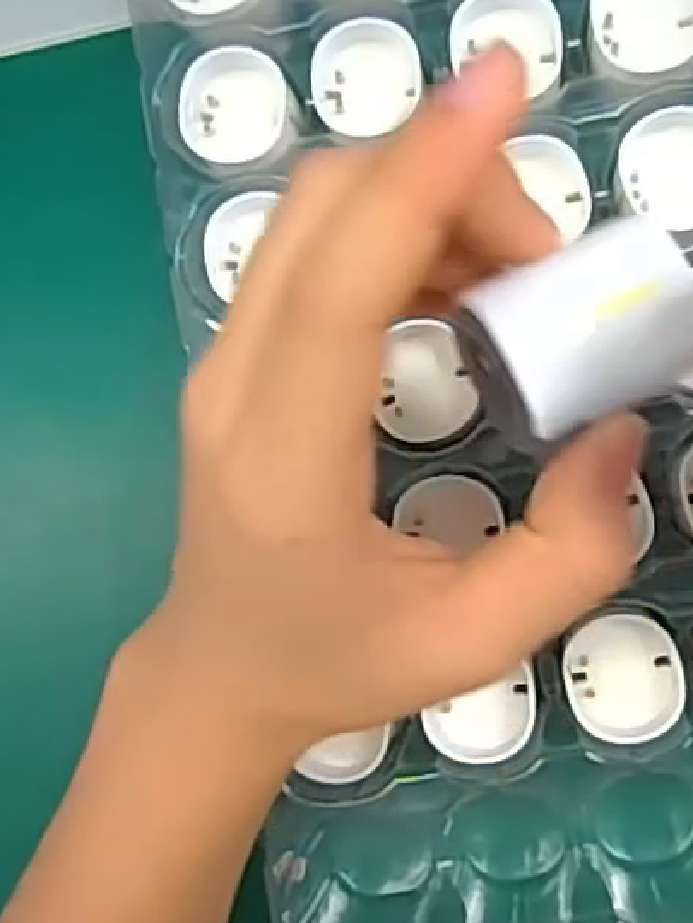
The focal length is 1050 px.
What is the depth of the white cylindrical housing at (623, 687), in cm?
26.1
